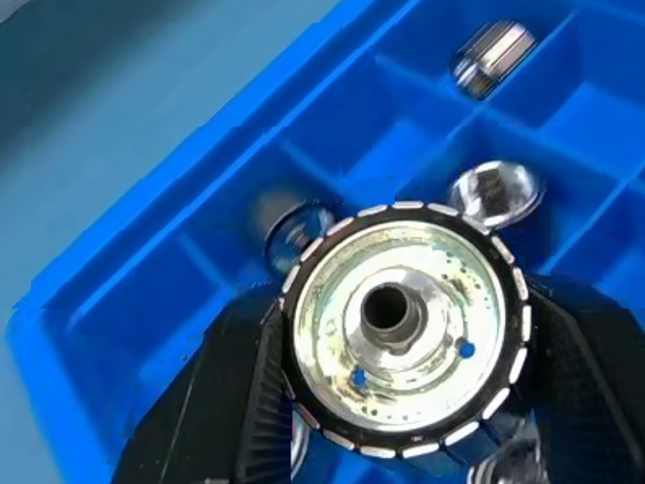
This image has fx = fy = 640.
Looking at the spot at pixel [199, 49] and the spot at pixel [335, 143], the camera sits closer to the spot at pixel [335, 143].
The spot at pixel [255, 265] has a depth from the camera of 9.9 inches.
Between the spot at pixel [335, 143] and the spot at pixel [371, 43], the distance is 1.6 inches.
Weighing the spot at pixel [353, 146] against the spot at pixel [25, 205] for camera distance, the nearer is the spot at pixel [353, 146].
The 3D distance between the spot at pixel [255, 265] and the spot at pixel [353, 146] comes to 2.4 inches.
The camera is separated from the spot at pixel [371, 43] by 9.6 inches.
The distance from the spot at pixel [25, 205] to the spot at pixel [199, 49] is 5.4 inches.
